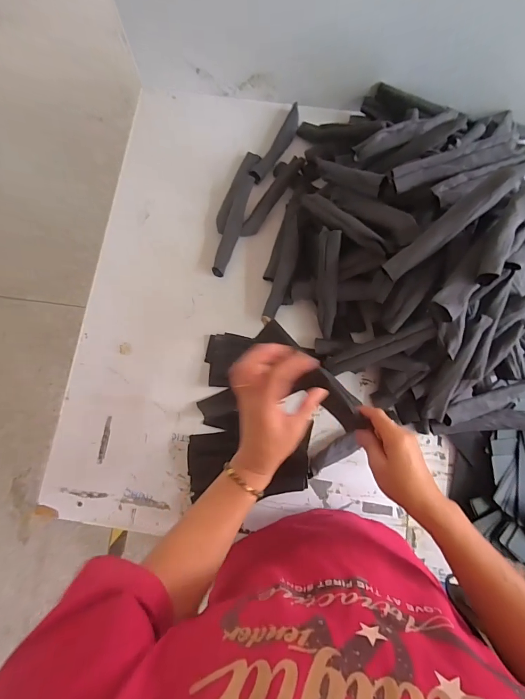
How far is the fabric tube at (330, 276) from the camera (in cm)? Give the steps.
Opposite edges: (329, 230), (324, 339)
Real size ≈ 18.4 cm
Size in the image = √((329 − 324)² + (339 − 230)²) = 109 px
Focal length ≈ 360 px
Distance from the camera = focal length × real size / size in the image = 360 × 18.4 / 109 = 60.8 cm
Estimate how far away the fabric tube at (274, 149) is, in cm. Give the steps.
Opposite edges: (298, 113), (255, 181)
Real size ≈ 16.1 cm
Size in the image = √((298 − 255)² + (181 − 113)²) = 80 px
Distance from the camera = focal length × real size / size in the image = 360 × 16.1 / 80 = 72.5 cm
